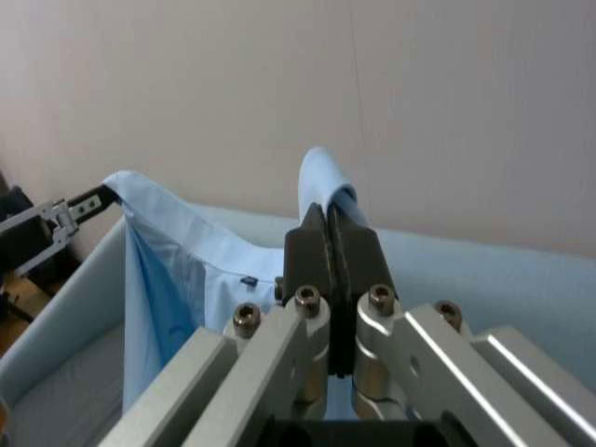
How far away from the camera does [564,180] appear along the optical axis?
0.506 metres

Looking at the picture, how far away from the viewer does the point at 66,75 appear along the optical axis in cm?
150.2

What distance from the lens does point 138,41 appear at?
1.176 meters

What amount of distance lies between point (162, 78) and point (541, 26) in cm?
115.1

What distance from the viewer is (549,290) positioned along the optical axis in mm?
489

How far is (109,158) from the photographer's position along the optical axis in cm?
163.9

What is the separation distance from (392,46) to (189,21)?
67.3 centimetres

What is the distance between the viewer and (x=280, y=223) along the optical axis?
0.922 meters

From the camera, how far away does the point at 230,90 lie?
0.950m

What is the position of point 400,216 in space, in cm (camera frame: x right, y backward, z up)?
(25.0, -72.7, 1.7)

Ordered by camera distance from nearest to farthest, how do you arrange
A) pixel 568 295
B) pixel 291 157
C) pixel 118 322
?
1. pixel 568 295
2. pixel 291 157
3. pixel 118 322

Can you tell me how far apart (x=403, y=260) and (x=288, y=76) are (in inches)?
17.85

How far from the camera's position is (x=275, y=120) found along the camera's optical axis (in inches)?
34.51

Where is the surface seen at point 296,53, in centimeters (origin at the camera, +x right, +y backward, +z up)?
(0.1, -75.3, 32.2)

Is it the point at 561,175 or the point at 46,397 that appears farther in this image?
the point at 46,397

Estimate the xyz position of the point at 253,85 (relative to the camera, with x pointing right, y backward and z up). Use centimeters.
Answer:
(-12.4, -88.1, 30.7)

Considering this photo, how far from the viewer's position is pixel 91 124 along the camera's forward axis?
158.1 cm

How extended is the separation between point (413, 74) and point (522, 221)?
11.49 inches

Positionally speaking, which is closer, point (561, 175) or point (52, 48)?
point (561, 175)

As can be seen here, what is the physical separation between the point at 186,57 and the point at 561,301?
109.7 cm

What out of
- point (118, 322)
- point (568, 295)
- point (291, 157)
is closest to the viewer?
point (568, 295)

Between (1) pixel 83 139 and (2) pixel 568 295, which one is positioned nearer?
(2) pixel 568 295

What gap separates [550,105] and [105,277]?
1576 mm
